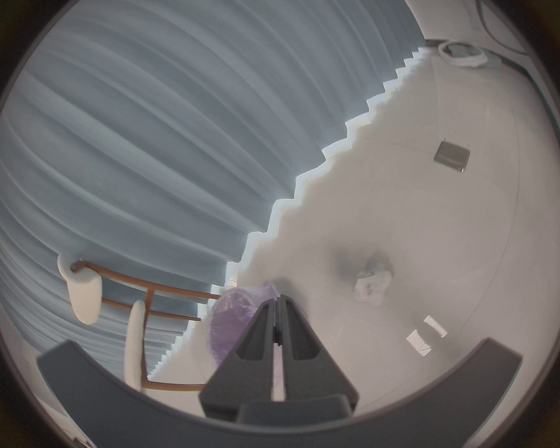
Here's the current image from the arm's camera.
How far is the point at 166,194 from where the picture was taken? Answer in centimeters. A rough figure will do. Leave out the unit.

48

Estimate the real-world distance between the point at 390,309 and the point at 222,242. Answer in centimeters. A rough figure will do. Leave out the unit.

68

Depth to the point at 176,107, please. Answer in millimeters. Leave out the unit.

341

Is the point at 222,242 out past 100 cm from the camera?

No

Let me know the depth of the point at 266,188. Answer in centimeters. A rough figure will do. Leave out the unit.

70

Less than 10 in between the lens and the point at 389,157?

No

